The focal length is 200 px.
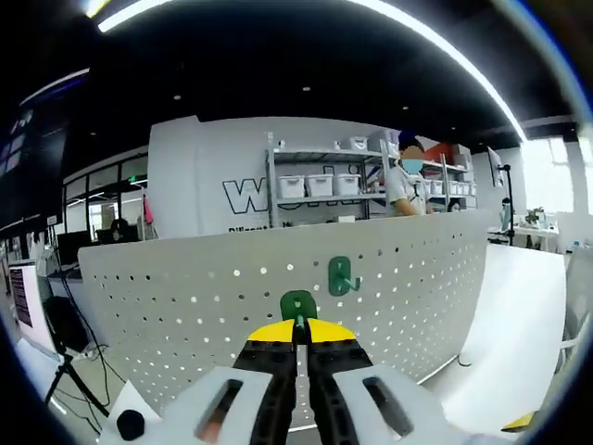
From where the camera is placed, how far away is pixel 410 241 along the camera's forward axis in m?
0.216

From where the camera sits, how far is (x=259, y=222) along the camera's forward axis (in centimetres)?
264.4

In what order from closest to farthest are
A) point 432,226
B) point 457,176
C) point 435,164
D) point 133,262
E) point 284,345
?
point 284,345, point 133,262, point 432,226, point 435,164, point 457,176

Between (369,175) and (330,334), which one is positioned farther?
(369,175)

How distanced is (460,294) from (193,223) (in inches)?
106.32

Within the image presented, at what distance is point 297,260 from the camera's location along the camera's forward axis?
189mm

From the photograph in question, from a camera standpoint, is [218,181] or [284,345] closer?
[284,345]

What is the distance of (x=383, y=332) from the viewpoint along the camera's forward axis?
221 mm

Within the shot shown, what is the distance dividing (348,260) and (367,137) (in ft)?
9.896

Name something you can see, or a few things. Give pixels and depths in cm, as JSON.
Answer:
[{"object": "white perforated mounting plate", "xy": [185, 297], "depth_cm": 17.0}, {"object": "green hook", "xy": [298, 304], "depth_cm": 12.7}]

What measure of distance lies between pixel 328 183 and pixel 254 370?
229.2 centimetres

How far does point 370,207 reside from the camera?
3.039 m

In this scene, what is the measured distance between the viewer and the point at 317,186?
2.229 m

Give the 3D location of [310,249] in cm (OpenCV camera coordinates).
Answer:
(1.3, 2.1, 19.1)

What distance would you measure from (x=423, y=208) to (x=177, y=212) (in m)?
2.792

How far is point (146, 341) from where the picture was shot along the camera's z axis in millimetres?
161

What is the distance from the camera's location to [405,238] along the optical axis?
214 mm

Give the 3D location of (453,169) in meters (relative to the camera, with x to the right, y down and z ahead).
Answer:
(2.936, -1.117, 2.714)
